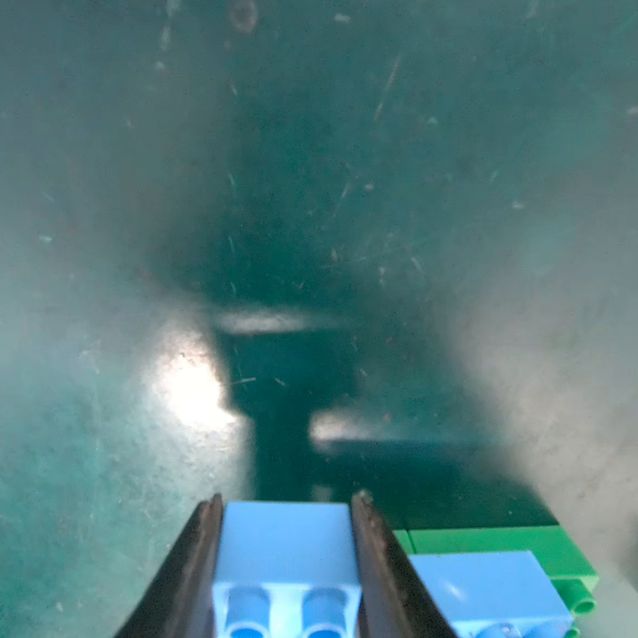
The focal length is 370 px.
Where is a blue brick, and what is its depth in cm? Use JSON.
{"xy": [285, 573], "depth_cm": 7.8}
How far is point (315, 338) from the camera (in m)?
0.10
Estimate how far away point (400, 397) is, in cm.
11.6
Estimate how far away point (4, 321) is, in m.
0.10
